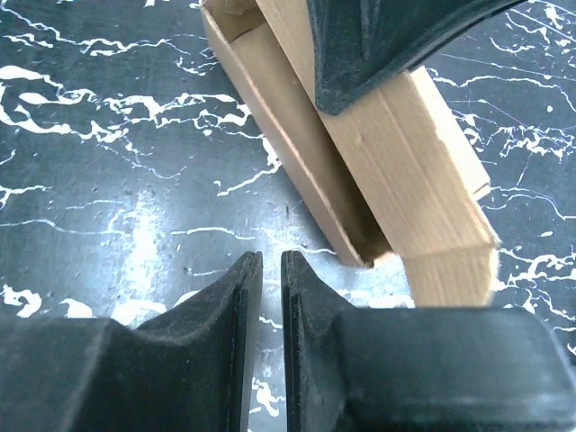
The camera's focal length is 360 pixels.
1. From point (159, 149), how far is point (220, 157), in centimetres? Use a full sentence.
The distance separating point (159, 149) and point (220, 157) is roughly 4.0cm.
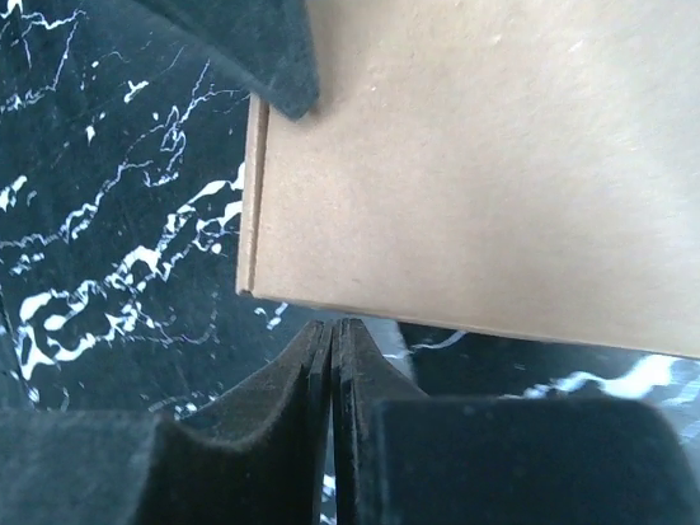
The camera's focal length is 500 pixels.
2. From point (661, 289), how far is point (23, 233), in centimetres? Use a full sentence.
The distance separating point (661, 289) and point (23, 233) is roughly 29.7cm.
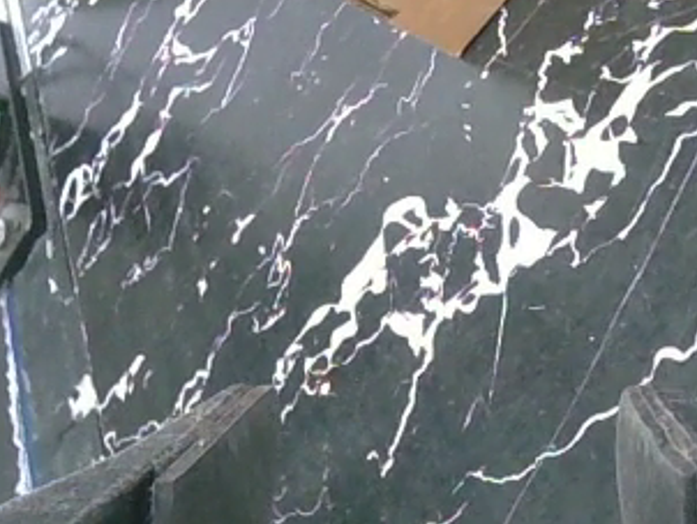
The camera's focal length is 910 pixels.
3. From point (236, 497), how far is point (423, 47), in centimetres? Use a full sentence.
The distance separating point (236, 497) and point (423, 47) is roughly 22.0cm.
